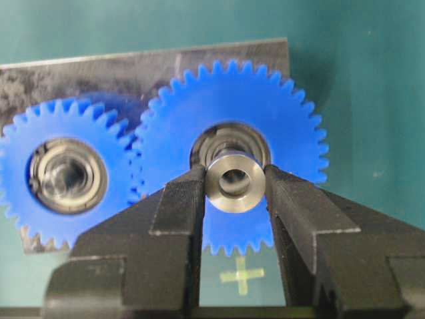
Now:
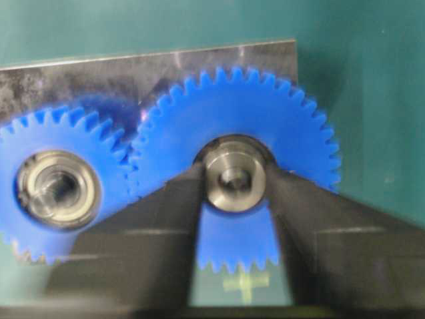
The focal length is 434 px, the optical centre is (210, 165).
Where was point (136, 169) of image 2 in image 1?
[139, 155]
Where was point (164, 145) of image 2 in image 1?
[165, 133]
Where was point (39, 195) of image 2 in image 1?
[48, 182]
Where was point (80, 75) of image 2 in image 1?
[86, 71]
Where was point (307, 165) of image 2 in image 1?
[298, 152]
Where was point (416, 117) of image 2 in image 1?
[401, 114]
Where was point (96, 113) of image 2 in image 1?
[102, 104]
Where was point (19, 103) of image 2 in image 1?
[29, 97]
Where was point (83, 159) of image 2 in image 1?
[90, 147]
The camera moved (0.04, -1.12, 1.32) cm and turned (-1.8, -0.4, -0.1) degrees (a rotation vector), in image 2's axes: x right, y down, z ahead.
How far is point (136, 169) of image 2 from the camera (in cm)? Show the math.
Match in image 1: (139, 155)
Lens distortion: small
Without the rotation = (139, 155) rotated by (1.8, 0.4, 0.1) degrees = (142, 141)
Disparity in y = 141 - 169 = -28 px
Pixels from centre = 141 - 165 = -24 px
Depth = (focal length * move down - pixels from centre * move ahead) / disparity = (434 * (-1.12) - (-24) * 1.32) / (-28) = (-486.08 - (-31.68)) / (-28) = -454.4 / (-28) = 16.2 cm
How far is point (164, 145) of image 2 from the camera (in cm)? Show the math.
Match in image 1: (165, 133)
Lens distortion: small
Without the rotation = (165, 133) rotated by (1.8, 0.4, 0.1) degrees = (168, 119)
Disparity in y = 119 - 145 = -26 px
Pixels from centre = 119 - 165 = -46 px
Depth = (focal length * move down - pixels from centre * move ahead) / disparity = (434 * (-1.12) - (-46) * 1.32) / (-26) = (-486.08 - (-60.72)) / (-26) = -425.36 / (-26) = 16.4 cm
